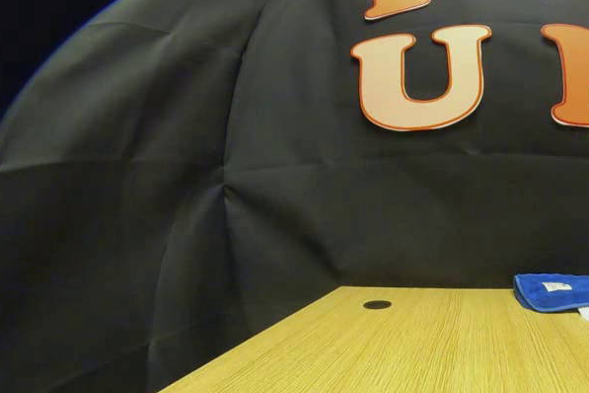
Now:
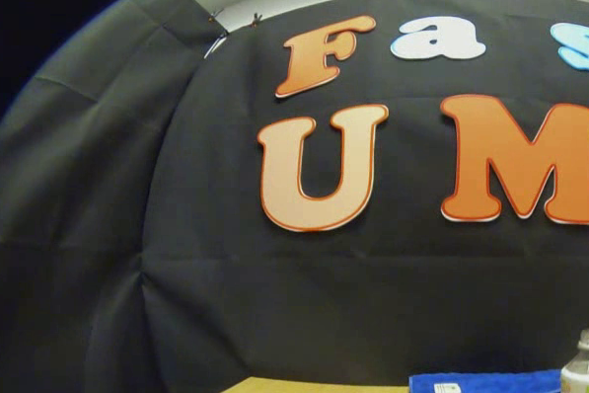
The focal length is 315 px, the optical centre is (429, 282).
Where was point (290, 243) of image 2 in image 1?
[394, 144]
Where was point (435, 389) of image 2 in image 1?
[545, 286]
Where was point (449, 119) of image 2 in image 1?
[550, 41]
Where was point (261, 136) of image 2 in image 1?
[356, 51]
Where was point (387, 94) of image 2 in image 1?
[484, 18]
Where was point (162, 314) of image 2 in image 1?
[245, 225]
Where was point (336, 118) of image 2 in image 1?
[438, 35]
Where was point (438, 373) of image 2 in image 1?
[542, 273]
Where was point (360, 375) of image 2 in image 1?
[461, 278]
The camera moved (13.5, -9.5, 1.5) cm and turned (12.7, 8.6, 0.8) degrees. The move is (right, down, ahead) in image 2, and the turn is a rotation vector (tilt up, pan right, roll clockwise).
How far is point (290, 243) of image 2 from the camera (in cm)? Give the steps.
Match in image 1: (394, 144)
Lens distortion: too large to triangulate
Depth: about 64.5 cm
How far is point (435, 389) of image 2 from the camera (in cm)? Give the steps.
Match in image 1: (545, 286)
Lens distortion: too large to triangulate
Depth: about 61.1 cm
